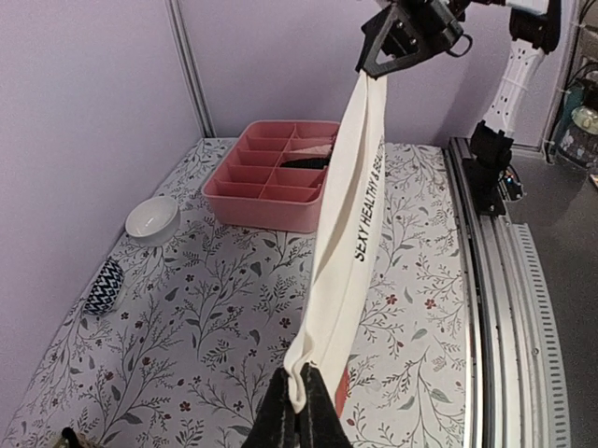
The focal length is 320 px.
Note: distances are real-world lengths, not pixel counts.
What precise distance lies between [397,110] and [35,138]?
828 millimetres

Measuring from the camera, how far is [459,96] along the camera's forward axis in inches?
28.07

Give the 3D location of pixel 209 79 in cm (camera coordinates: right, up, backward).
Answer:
(-25.5, 41.2, -85.5)

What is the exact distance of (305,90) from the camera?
2.661ft

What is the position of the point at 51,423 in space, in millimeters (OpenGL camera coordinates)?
(-404, -337, -342)

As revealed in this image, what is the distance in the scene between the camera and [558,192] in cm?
59.2

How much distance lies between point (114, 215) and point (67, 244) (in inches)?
5.60

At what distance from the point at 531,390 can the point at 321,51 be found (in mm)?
821

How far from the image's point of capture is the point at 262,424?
0.205 ft

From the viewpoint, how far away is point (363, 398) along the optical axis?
36.8 cm

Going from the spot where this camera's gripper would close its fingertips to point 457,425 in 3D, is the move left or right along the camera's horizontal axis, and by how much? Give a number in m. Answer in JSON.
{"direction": "right", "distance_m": 0.208}

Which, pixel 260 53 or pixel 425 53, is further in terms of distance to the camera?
pixel 260 53

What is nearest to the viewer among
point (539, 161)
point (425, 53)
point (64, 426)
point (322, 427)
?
point (322, 427)

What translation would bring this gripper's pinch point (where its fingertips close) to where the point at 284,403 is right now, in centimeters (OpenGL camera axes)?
(-0.3, 0.5, 2.3)

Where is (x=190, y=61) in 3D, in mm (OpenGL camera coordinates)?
(-306, 457, -808)

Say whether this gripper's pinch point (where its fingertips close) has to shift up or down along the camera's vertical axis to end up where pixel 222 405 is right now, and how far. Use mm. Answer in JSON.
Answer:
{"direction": "down", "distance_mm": 203}

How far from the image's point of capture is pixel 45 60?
39.6 centimetres

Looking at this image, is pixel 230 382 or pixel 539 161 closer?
pixel 230 382

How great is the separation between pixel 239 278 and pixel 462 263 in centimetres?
38.9

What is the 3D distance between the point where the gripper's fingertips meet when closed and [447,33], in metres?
0.306

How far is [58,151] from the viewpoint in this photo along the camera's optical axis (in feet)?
1.537

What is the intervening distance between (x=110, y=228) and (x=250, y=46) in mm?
575

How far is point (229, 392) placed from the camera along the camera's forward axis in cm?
39.2

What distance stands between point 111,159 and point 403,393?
0.700 meters

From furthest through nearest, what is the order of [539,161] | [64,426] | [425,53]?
[539,161], [64,426], [425,53]

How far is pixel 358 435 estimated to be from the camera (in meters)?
0.333

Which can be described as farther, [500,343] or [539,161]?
[539,161]
